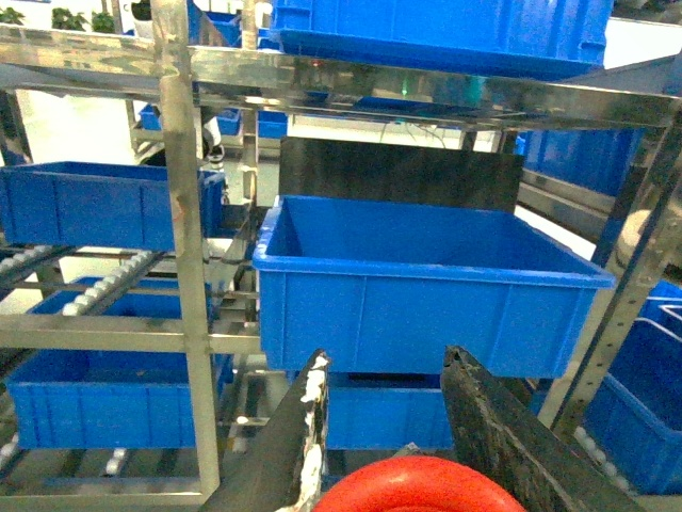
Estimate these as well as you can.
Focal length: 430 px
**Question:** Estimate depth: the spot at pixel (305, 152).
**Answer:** It's roughly 787mm from the lens.

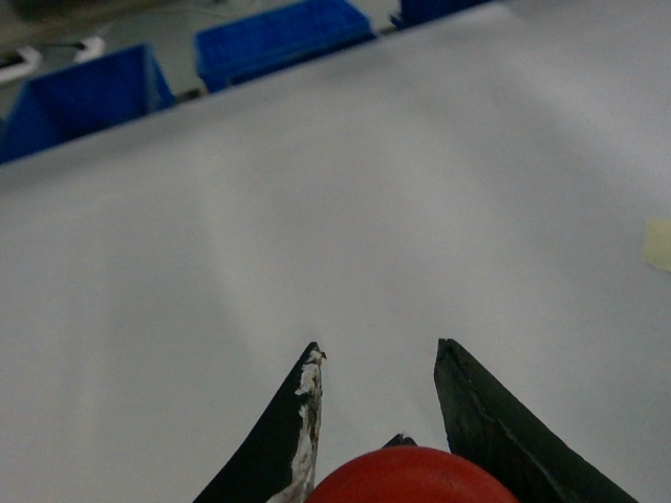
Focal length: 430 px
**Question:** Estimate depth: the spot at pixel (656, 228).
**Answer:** It's roughly 197mm from the lens.

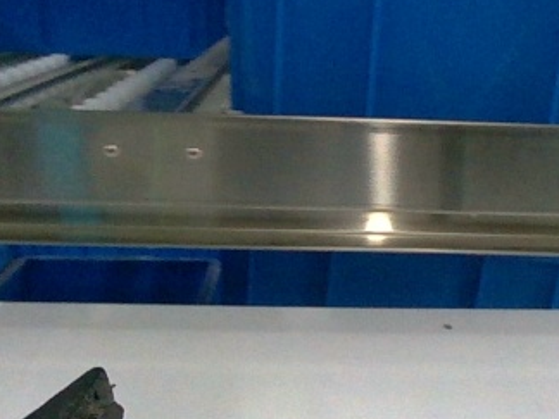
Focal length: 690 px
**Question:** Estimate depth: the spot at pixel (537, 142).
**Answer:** It's roughly 456mm from the lens.

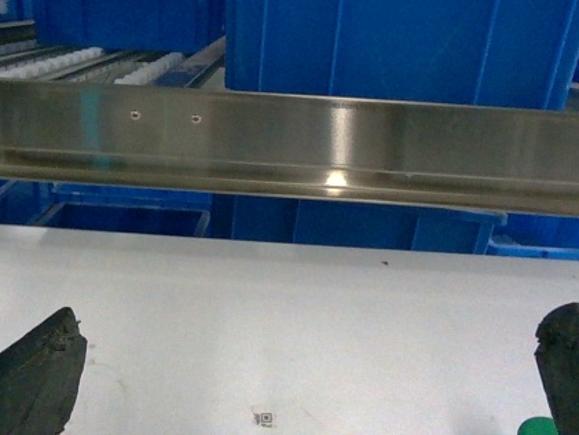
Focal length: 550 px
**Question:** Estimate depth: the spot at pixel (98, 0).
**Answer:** It's roughly 904mm from the lens.

